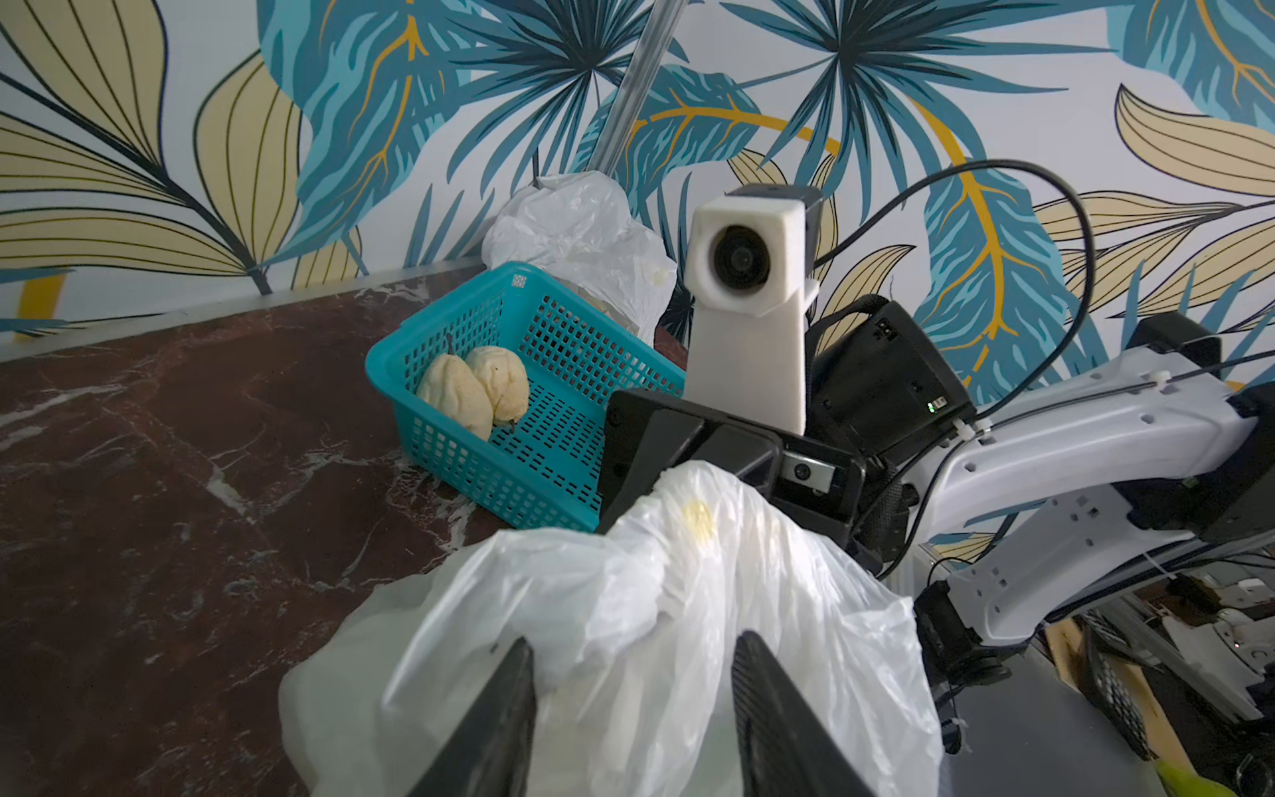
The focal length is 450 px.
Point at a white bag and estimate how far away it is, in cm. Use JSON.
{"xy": [631, 607], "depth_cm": 9.6}
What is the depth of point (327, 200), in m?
0.467
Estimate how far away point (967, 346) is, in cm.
66.0
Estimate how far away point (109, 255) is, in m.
0.351
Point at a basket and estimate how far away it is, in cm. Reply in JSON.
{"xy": [528, 474], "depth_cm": 33.9}
